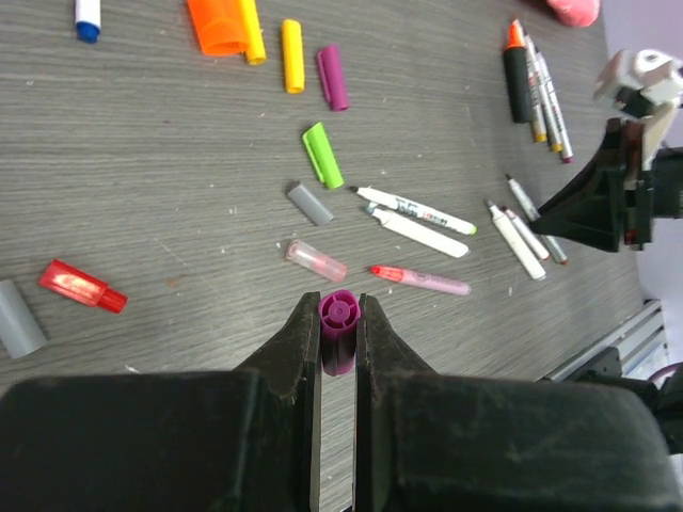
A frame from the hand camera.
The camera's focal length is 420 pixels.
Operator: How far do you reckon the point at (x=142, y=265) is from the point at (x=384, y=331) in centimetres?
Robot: 14.4
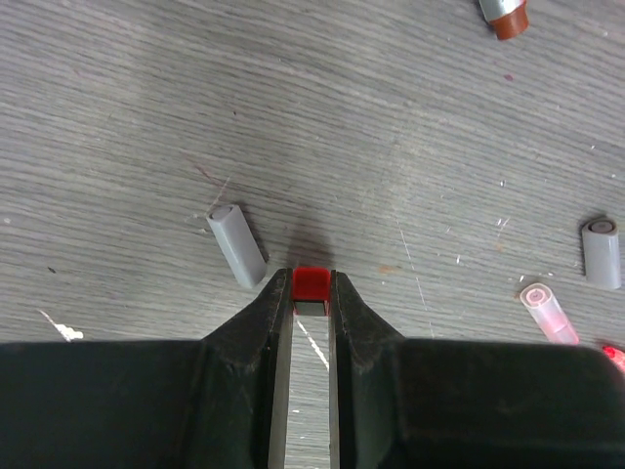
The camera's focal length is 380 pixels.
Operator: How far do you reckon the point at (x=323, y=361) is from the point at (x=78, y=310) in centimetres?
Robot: 10.8
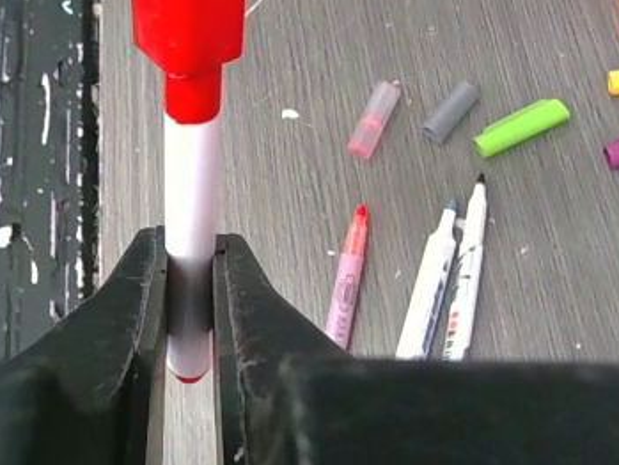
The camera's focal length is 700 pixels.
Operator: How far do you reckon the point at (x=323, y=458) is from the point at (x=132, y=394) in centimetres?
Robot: 3.8
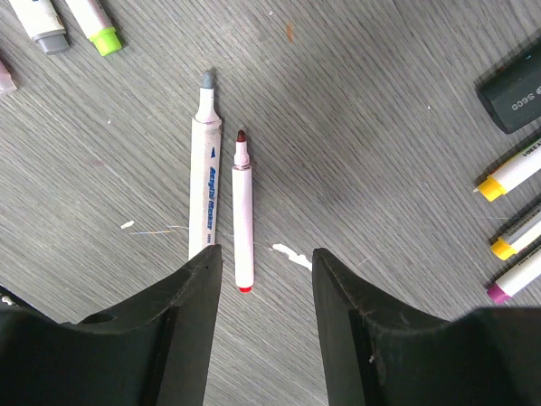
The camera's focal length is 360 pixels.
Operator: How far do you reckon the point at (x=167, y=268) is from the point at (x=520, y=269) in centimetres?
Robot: 18.4
